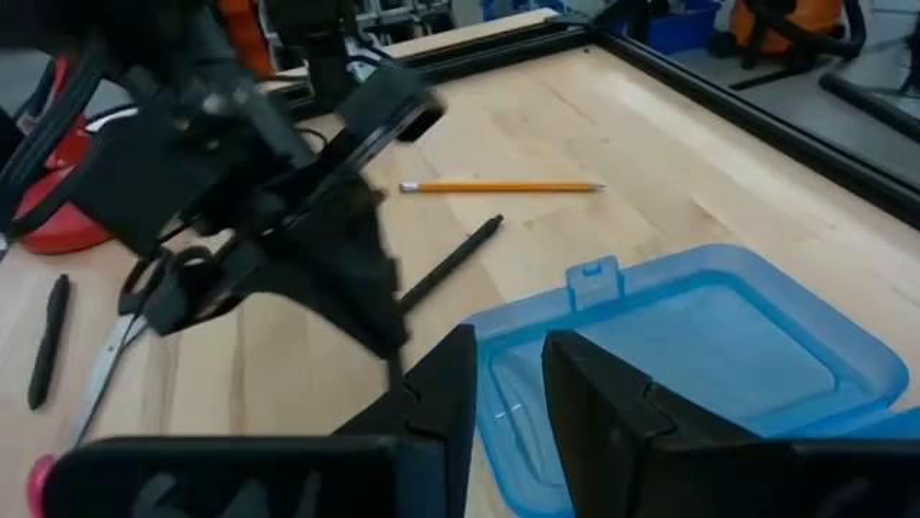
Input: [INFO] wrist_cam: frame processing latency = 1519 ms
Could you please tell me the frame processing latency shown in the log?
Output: The frame processing latency in the log is 1519 ms.
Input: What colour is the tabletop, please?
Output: Light tan
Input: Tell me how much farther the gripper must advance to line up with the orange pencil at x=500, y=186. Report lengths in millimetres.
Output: About 329 mm
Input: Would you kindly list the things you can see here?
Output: I can see a robot arm, gripper fingers, a pencil, dark pen-like objects, scissors and a blue plastic tray or lid.
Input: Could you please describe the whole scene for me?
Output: A black robot arm reaches down over a light wooden work surface, with another gripper's dark fingers at the bottom edge of the view. On the surface are a translucent blue plastic tray or lid, an orange pencil, dark pen-like objects and a pair of scissors. Behind the dark-framed table edge, the background is blurry, with blue and orange items on a grey floor.
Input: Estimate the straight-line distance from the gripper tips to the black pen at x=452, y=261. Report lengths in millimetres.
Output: About 257 mm
